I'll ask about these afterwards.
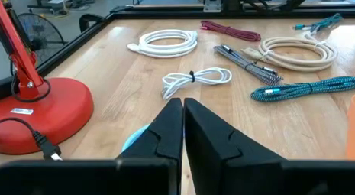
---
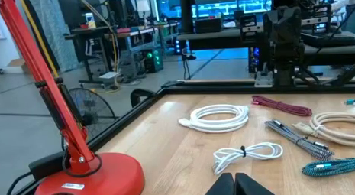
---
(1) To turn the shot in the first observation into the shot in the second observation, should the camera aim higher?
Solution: Yes.
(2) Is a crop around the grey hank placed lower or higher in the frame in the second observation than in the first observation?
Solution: Lower.
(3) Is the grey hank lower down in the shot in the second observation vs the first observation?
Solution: Yes.
